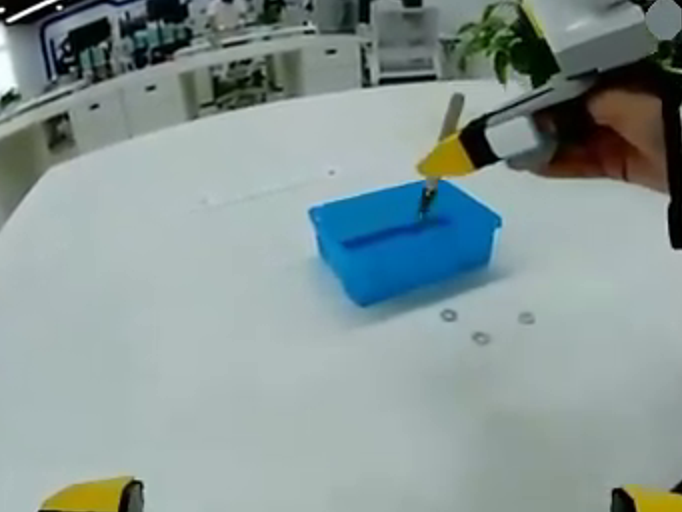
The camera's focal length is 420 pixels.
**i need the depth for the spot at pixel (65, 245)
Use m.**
The range from the camera to the spot at pixel (65, 245) is 0.567 m.

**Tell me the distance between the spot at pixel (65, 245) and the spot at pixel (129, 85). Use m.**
The actual distance between the spot at pixel (65, 245) and the spot at pixel (129, 85) is close to 2.122 m.

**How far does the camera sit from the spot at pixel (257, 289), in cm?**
The camera is separated from the spot at pixel (257, 289) by 42.7 cm.

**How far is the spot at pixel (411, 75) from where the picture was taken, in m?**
From where the picture was taken, the spot at pixel (411, 75) is about 2.647 m away.

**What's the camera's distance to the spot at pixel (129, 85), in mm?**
The spot at pixel (129, 85) is at a depth of 2207 mm.

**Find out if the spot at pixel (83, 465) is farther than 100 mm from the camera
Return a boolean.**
True

